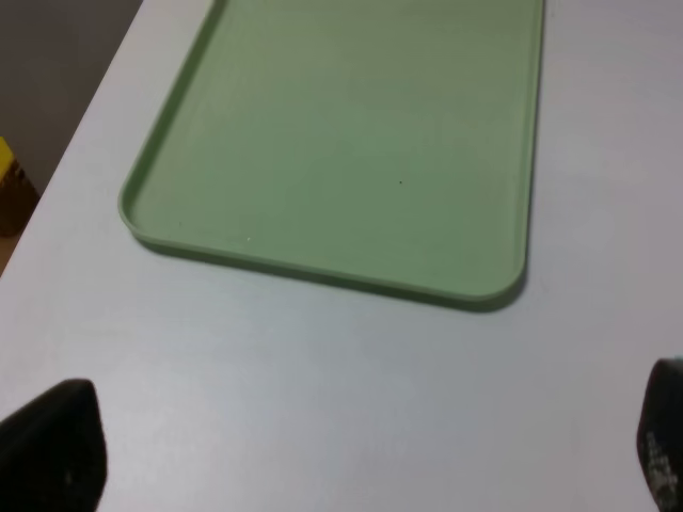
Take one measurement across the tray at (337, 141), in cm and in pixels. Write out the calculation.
Physical size ~ 25.6 cm
Edge pixels: (155, 126), (532, 153)
Size in pixels = sqrt((532 - 155)**2 + (153 - 126)**2) = 378 px
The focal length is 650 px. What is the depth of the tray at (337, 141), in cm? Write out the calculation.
Depth = focal length * physical size / size in pixels = 650 * 25.6 / 378 = 44.0 cm
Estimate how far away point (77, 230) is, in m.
0.405
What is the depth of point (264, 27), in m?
0.508
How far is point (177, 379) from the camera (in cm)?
35.2
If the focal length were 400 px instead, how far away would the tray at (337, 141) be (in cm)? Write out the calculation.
Depth = focal length * physical size / size in pixels = 400 * 25.6 / 378 = 27.1 cm
